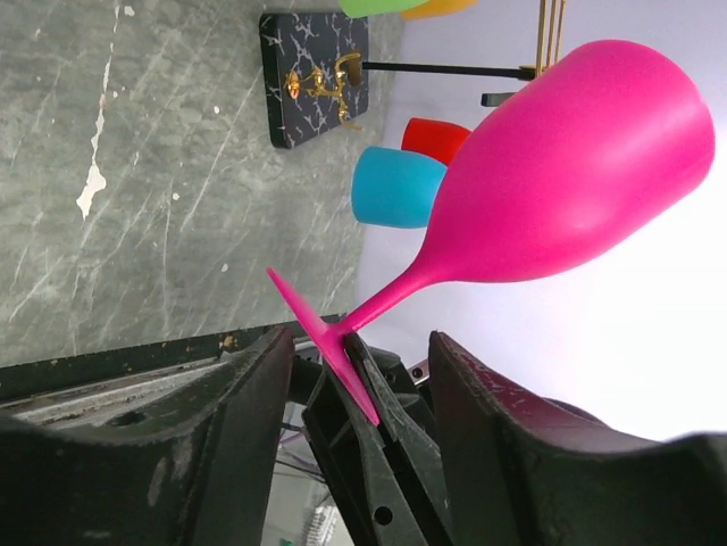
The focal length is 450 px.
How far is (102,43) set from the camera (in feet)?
0.992

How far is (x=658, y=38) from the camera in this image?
2.492ft

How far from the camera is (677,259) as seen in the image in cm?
73.4

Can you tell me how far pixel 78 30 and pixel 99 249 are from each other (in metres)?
0.148

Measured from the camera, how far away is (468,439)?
10.1cm

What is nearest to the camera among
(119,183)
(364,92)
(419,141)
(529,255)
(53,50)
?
(529,255)

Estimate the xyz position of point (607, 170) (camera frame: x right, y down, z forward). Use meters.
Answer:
(0.089, -0.038, 0.160)

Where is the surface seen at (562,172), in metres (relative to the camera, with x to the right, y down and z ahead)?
(0.073, -0.038, 0.161)

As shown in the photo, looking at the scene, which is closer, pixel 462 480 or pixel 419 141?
pixel 462 480

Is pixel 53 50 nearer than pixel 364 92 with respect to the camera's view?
Yes

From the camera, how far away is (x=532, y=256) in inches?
6.80

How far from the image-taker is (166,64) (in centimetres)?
35.5

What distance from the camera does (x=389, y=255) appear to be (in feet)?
2.924

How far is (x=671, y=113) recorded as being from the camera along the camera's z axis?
0.526ft

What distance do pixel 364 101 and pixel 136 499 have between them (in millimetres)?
713

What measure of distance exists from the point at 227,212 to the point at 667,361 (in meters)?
0.741

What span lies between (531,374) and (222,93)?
69.1 centimetres

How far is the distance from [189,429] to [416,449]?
0.449 ft

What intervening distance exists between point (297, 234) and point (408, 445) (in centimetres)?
46.4

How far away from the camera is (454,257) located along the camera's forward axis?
0.582ft

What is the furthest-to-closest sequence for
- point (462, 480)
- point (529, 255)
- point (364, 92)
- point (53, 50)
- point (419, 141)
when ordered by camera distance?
point (364, 92) → point (419, 141) → point (53, 50) → point (529, 255) → point (462, 480)

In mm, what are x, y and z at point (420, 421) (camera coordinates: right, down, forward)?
(30, 74, 225)
